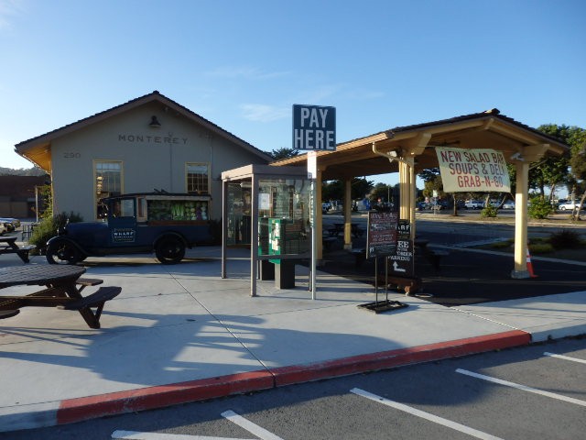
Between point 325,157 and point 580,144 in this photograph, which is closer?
point 325,157

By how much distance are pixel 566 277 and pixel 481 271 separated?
6.01 feet

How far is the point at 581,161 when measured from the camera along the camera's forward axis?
108 feet

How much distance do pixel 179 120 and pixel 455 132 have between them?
453 inches

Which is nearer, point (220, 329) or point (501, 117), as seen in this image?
point (220, 329)

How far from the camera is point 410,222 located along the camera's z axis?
8344 mm

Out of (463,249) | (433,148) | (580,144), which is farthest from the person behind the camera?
(580,144)

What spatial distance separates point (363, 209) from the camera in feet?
250

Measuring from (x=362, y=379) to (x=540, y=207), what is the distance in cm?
3691

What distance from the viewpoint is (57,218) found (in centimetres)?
1510

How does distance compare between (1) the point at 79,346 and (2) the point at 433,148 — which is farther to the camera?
(2) the point at 433,148

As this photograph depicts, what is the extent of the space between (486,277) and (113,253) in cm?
951

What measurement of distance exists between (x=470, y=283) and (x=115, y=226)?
8.93 metres

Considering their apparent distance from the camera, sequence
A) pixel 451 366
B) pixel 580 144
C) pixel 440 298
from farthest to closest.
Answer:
pixel 580 144 → pixel 440 298 → pixel 451 366

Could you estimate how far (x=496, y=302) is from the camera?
763 cm

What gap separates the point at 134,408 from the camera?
157 inches

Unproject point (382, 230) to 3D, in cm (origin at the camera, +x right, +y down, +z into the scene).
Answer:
(151, 18, 738)

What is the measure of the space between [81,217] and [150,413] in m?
13.5

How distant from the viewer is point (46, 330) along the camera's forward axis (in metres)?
6.07

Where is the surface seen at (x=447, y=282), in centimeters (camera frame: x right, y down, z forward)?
(336, 137, 948)

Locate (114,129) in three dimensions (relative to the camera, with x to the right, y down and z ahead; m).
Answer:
(-6.64, -3.36, 16.23)

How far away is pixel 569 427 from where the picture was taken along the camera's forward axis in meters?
3.67

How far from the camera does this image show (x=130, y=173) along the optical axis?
1641 centimetres
